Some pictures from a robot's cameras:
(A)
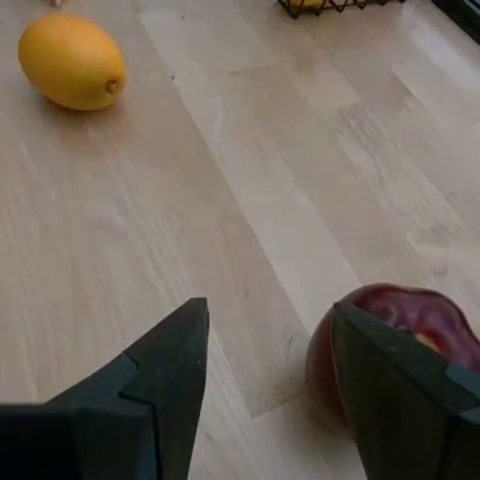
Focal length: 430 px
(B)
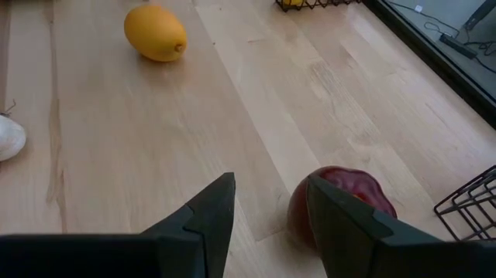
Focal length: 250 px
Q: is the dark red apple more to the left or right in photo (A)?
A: Right
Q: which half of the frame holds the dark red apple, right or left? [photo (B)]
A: Right
